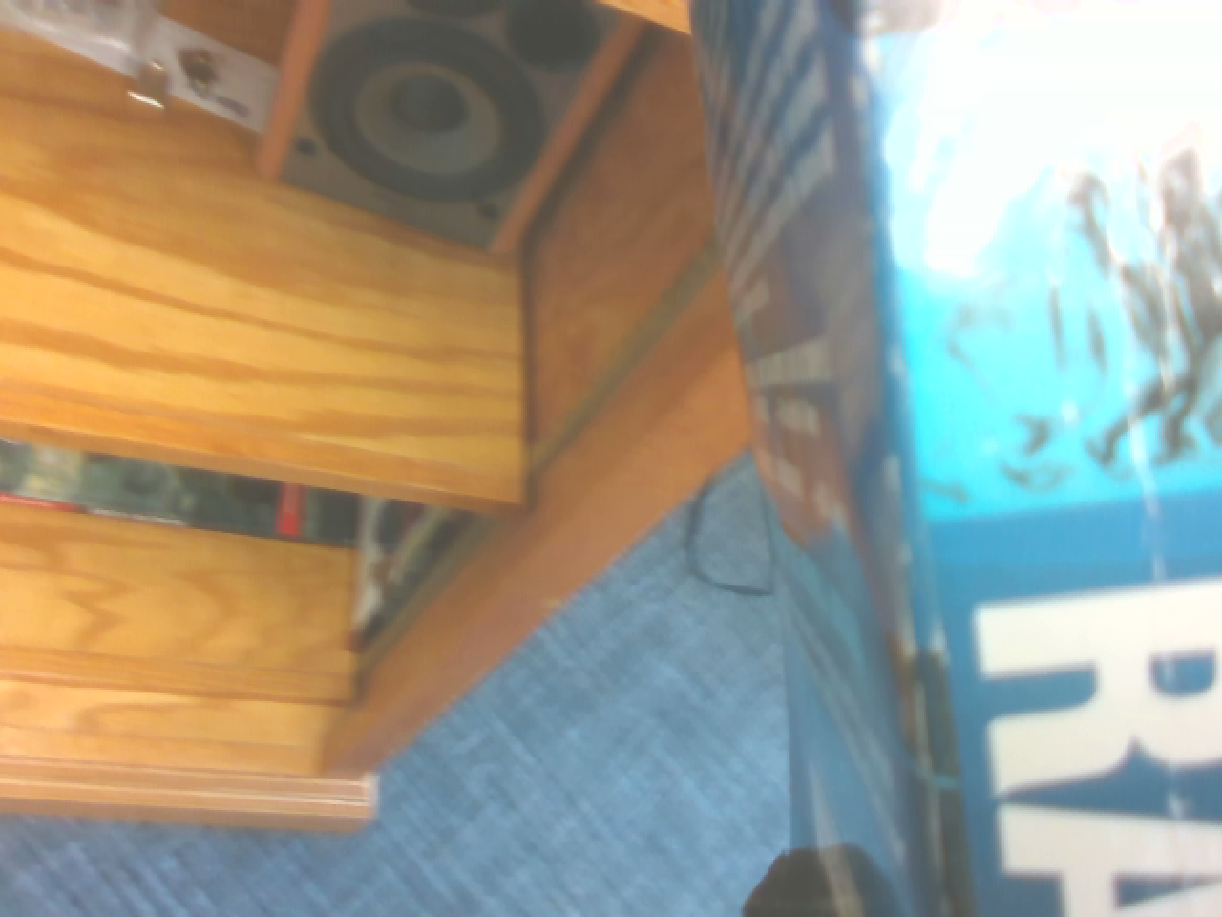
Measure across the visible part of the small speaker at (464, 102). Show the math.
Physical size ≈ 14.9 cm
Edge pixels: (286, 46), (579, 138)
Apparent size = √((579 − 286)² + (138 − 46)²) = 307 px
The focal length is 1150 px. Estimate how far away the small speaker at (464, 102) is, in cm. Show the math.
Distance from the camera = focal length × physical size ÷ apparent size = 1150 × 14.9 ÷ 307 = 55.8 cm
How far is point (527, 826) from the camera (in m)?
1.041
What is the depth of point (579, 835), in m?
1.058
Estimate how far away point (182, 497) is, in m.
0.891
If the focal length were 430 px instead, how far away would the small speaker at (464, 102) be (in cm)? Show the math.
Distance from the camera = focal length × physical size ÷ apparent size = 430 × 14.9 ÷ 307 = 20.9 cm
